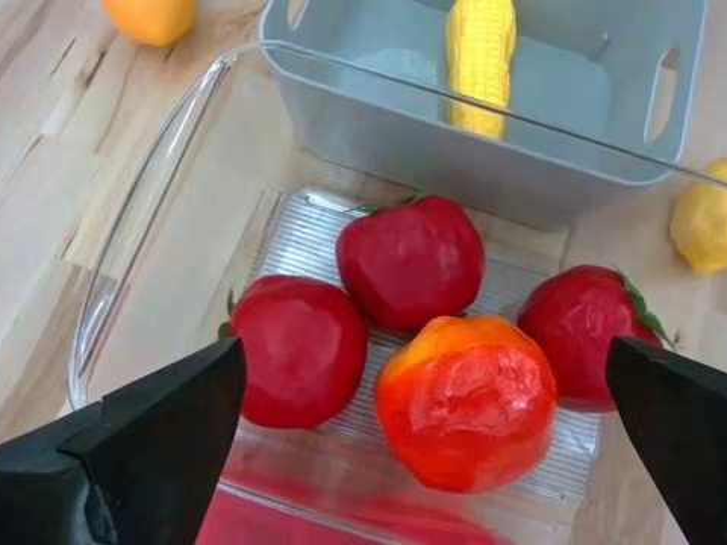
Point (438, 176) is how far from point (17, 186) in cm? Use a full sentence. The estimated distance from point (438, 176) to point (17, 186) is 23.3 centimetres.
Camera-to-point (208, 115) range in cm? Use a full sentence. In this image, the depth of point (208, 115) is roughly 29.4 centimetres.
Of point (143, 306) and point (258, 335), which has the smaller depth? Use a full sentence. When point (143, 306) and point (258, 335) are compared by distance to the camera, the closer is point (258, 335).
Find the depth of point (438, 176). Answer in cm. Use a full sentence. Point (438, 176) is at a depth of 25.6 centimetres.
